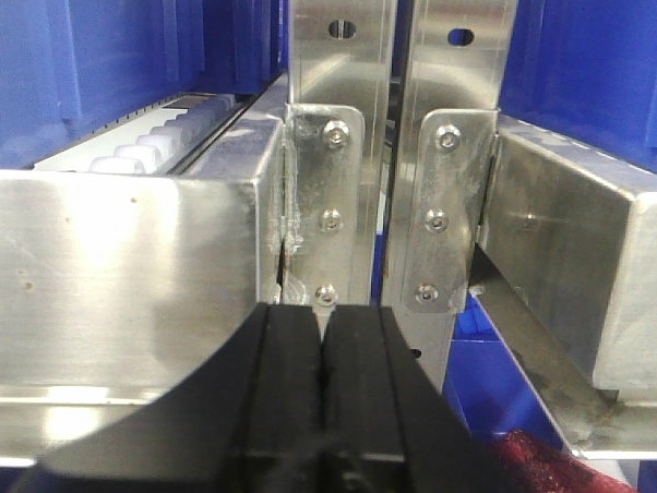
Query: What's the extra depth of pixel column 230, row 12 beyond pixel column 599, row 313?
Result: about 40.9 centimeters
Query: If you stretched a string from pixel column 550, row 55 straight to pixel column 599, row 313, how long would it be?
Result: about 31.3 centimeters
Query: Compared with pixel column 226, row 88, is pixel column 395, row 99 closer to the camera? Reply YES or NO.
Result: YES
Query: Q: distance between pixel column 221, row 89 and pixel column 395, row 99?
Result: about 39.9 centimeters
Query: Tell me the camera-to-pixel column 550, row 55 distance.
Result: about 43.5 centimeters
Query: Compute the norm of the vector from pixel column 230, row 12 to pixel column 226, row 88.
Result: about 8.6 centimeters
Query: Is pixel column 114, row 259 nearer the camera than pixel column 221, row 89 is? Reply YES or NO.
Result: YES
